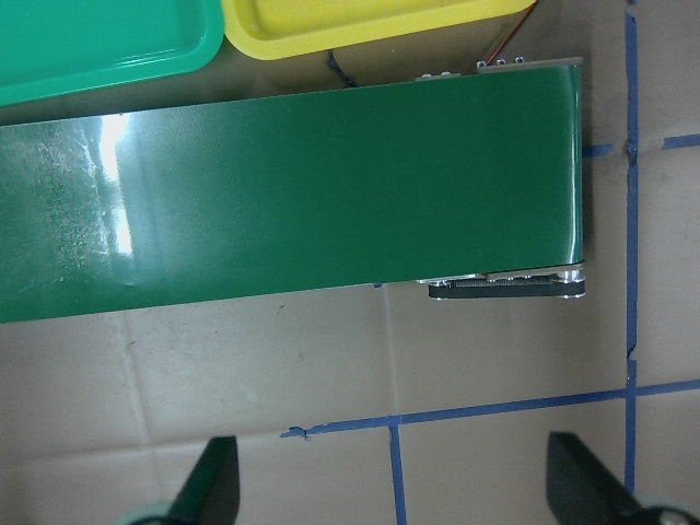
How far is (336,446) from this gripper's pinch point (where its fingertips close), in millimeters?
370

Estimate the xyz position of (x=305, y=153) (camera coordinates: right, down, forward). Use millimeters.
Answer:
(-38, -78, 375)

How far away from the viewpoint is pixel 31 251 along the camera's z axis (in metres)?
0.383

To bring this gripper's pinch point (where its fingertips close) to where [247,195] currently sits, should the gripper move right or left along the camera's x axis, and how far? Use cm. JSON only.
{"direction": "left", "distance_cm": 9.3}

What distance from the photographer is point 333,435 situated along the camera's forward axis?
1.649 feet

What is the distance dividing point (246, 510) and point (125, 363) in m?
0.195

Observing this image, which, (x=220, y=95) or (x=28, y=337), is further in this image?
(x=28, y=337)

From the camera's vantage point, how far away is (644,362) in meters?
0.495

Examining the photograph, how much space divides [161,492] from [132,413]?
0.298 feet

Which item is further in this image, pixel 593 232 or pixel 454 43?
pixel 593 232

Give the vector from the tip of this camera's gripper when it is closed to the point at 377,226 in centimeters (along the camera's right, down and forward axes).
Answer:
(0.6, -8.5, 22.9)

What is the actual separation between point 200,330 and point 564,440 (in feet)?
1.297

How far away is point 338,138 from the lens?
0.374 meters

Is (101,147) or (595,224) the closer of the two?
(101,147)

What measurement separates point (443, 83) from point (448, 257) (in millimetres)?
130

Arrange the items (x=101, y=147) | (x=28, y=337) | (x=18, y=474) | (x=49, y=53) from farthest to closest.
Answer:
1. (x=18, y=474)
2. (x=28, y=337)
3. (x=49, y=53)
4. (x=101, y=147)

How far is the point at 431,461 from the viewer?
51.2 cm

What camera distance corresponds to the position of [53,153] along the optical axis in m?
0.369

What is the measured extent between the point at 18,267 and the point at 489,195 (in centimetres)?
36.4

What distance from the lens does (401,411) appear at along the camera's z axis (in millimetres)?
499

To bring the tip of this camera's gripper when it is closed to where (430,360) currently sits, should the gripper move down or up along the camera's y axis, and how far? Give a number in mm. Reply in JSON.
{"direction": "down", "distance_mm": 38}

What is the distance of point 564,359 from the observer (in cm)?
49.2

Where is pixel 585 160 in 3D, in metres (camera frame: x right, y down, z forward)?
(0.205, -0.088, 0.451)

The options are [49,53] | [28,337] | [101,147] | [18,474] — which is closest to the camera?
[101,147]

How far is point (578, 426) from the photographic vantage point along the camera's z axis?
508mm

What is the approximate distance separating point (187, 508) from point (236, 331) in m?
0.375

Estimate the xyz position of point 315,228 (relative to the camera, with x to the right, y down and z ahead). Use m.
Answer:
(-0.031, -0.024, 0.387)
